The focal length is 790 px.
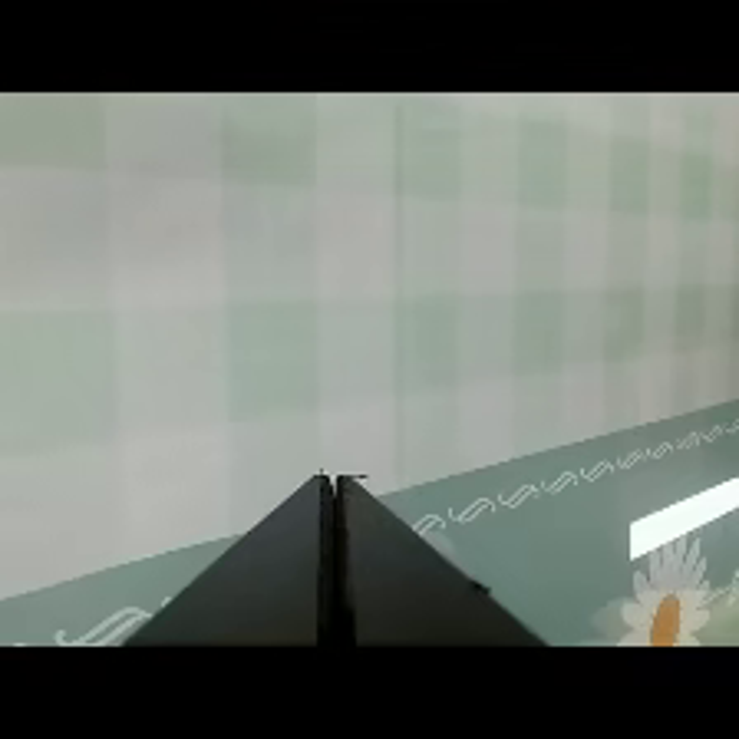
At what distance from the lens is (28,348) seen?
0.708 ft

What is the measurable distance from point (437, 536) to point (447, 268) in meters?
0.11

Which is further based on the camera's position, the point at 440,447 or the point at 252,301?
the point at 440,447

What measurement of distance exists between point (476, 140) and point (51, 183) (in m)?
0.18

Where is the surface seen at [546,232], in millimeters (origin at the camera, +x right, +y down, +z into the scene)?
(94, -70, 369)

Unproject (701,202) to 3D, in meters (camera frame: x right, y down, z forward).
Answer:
(0.212, -0.107, 0.471)

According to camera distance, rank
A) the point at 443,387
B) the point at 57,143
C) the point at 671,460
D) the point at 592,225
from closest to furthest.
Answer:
the point at 57,143 < the point at 443,387 < the point at 592,225 < the point at 671,460

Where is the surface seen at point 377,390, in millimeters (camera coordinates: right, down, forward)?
(13, 3, 306)

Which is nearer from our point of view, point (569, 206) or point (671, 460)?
point (569, 206)

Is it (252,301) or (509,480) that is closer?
(252,301)

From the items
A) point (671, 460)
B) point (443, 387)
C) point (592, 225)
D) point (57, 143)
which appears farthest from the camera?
point (671, 460)

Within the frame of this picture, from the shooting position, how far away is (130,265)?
0.23 metres

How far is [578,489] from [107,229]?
0.922 ft

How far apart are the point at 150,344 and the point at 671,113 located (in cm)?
33.8

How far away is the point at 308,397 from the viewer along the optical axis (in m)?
0.28

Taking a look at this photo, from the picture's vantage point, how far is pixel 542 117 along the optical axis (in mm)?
360

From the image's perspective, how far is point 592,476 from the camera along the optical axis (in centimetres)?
41.7

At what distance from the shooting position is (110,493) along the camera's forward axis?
236 millimetres

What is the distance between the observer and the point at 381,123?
0.29m

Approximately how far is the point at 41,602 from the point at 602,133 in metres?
0.33

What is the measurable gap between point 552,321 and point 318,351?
0.15 meters

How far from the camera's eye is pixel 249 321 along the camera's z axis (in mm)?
264

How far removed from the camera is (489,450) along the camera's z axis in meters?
0.36
